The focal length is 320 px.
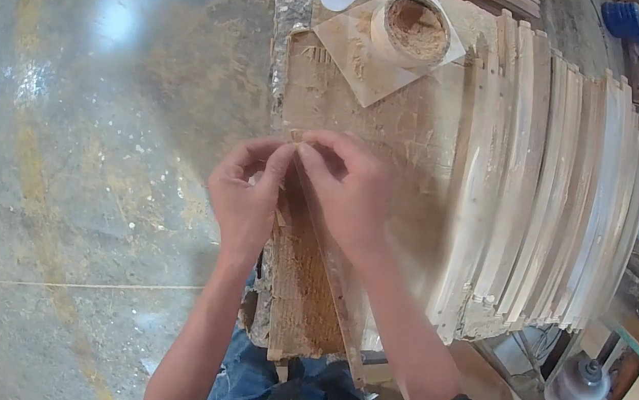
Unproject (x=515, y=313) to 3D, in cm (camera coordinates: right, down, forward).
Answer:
(35.6, 18.0, 44.9)

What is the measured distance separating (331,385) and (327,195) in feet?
1.245

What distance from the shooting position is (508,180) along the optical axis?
1.321 ft

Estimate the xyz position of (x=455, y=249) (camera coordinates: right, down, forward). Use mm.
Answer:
(203, 66, 430)

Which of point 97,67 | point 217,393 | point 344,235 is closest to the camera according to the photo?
point 344,235

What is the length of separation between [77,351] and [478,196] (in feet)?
6.142

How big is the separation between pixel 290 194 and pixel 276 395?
336mm

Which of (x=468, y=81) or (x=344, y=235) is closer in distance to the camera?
(x=344, y=235)

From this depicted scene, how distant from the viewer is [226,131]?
102.0 centimetres

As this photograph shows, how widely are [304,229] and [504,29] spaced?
42.6 cm

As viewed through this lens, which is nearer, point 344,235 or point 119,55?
point 344,235

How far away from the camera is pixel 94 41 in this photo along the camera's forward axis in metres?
0.824

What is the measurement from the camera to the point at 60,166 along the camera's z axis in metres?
0.919

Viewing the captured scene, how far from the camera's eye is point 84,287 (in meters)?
1.066

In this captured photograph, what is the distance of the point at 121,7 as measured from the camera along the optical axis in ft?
2.680

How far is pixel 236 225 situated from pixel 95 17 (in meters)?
1.135

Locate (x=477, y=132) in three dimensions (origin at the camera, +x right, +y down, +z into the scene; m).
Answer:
(0.215, -0.096, 0.381)

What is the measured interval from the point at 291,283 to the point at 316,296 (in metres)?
0.045

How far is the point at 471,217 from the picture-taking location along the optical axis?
1.378 feet

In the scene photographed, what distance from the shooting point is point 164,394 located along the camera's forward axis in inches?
10.51

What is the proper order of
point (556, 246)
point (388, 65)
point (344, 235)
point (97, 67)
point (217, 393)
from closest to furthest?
point (344, 235)
point (388, 65)
point (556, 246)
point (217, 393)
point (97, 67)

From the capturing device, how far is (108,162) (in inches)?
37.86
